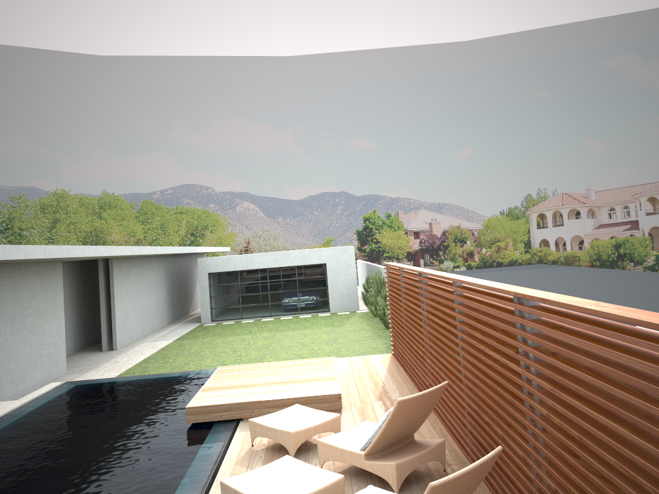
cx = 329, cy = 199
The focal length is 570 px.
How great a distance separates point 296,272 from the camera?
24.7 meters

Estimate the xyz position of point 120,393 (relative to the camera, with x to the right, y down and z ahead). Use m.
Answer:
(-3.45, 3.22, 9.40)

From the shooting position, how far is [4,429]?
25.7ft

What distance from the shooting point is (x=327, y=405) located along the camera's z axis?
7311mm

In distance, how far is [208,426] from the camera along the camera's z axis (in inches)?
283

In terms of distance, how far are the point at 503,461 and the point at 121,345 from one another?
659 inches

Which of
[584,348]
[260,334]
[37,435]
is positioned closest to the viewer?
[584,348]

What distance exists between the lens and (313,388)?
7.68 m

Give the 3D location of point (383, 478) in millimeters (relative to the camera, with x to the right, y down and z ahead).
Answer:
(464, 2388, 4855)

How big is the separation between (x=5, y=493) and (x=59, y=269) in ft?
32.6

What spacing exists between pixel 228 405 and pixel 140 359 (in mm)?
9886

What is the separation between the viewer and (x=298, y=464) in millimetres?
4924

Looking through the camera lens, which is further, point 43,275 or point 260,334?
point 260,334

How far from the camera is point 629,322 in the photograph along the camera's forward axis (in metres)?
2.39

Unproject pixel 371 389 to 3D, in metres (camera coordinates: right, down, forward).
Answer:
(0.61, 2.79, 8.35)

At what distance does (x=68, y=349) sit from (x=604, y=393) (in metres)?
18.6

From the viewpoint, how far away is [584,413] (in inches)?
120

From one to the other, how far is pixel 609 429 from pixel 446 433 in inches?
147

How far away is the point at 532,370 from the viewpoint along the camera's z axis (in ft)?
12.0

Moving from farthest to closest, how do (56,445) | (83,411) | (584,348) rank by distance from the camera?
(83,411) → (56,445) → (584,348)

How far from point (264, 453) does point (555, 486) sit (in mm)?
3526

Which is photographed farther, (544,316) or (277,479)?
(277,479)

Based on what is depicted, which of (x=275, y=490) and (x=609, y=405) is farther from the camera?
(x=275, y=490)
